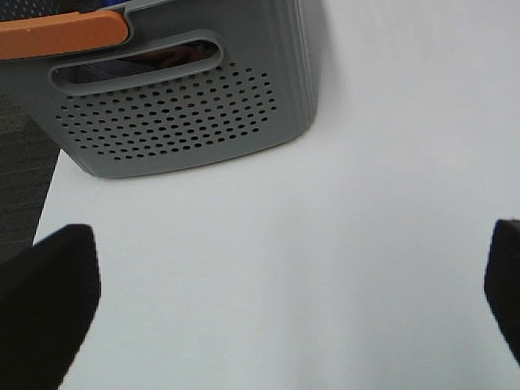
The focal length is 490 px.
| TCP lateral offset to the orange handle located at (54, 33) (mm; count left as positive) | 144 |
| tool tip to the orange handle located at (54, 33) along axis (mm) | 209 |
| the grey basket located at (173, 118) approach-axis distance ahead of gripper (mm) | 274 |
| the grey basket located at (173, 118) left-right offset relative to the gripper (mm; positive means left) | 92 |
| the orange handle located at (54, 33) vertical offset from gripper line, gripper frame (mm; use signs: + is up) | 17 |
